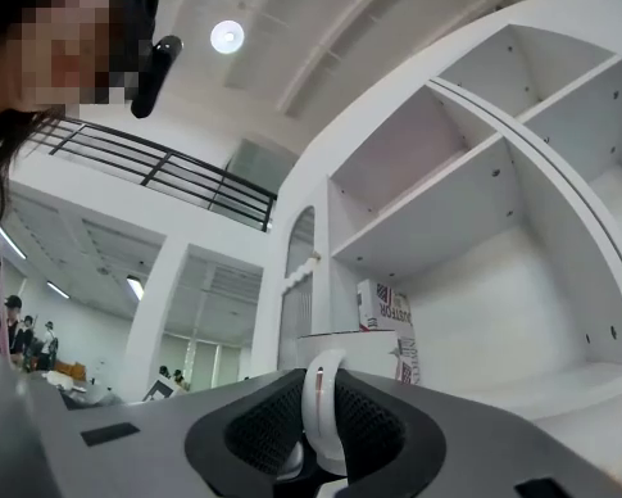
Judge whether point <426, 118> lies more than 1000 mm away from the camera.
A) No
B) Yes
A) No
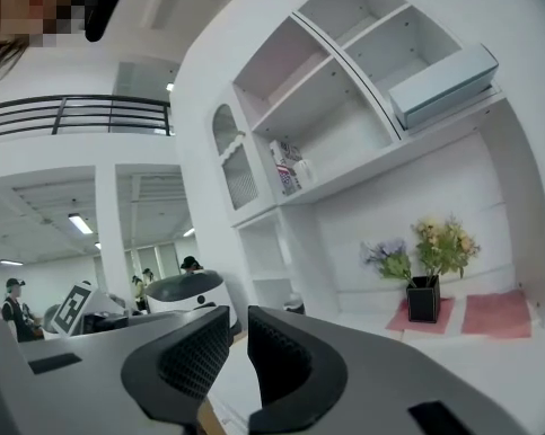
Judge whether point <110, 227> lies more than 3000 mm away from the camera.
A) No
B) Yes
A) No
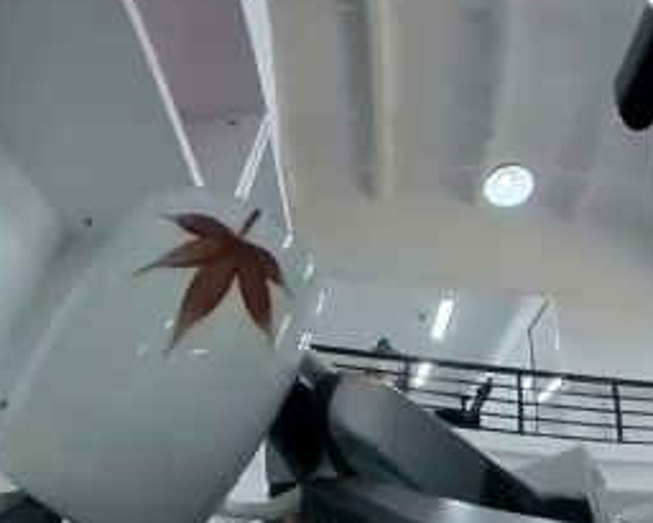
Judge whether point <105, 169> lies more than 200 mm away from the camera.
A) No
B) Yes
B) Yes
